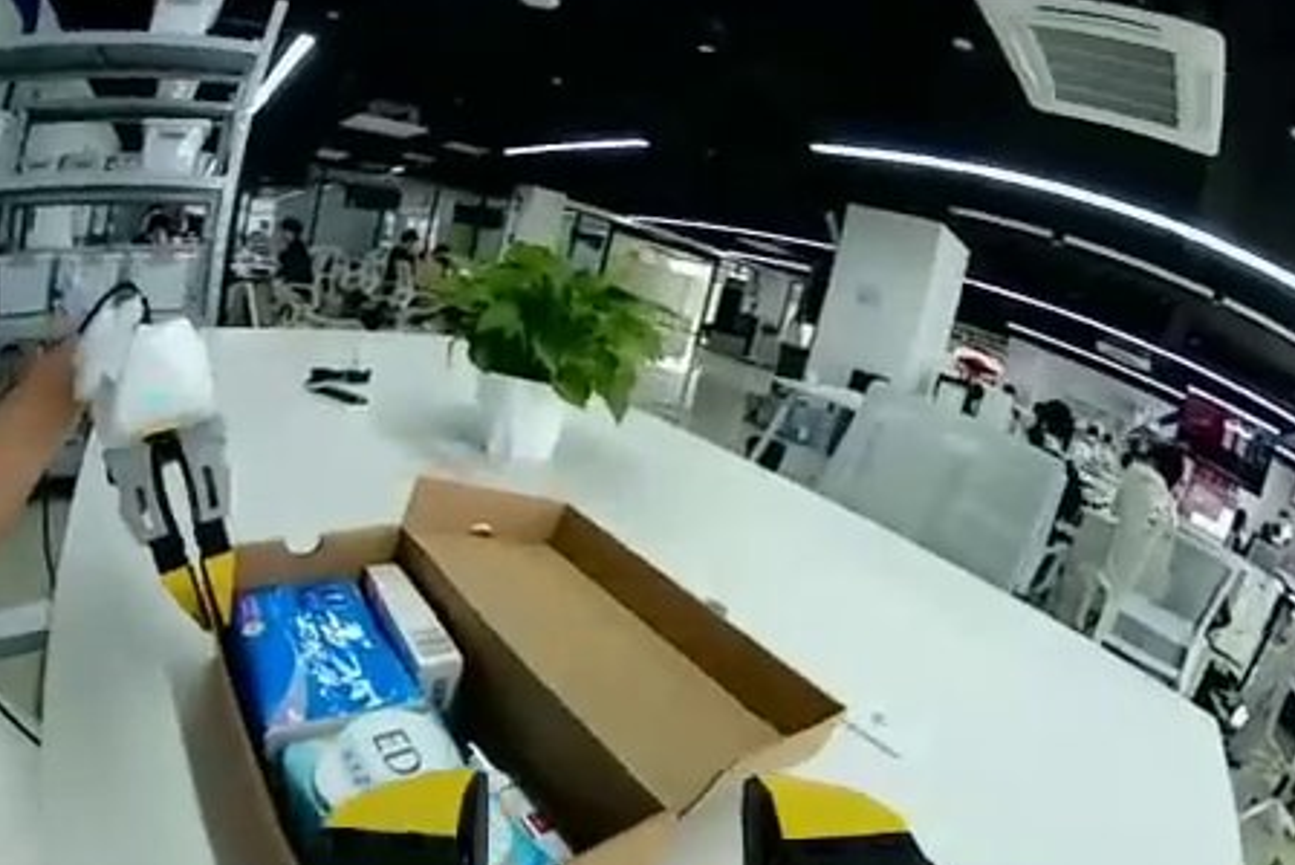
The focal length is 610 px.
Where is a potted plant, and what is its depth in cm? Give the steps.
Pixel: (556, 334)
Opposite edges: (481, 373), (642, 301)
Apparent size = √((642 - 481)² + (373 - 301)²) = 176 px
True size ≈ 26.0 cm
Distance = focal length × true size / apparent size = 610 × 26.0 / 176 = 90.1 cm
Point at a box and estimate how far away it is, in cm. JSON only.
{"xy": [614, 692], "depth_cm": 33.3}
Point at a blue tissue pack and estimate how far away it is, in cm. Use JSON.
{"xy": [310, 652], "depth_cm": 32.4}
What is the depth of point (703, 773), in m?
0.281
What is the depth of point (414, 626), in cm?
36.7
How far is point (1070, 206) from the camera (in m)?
3.051
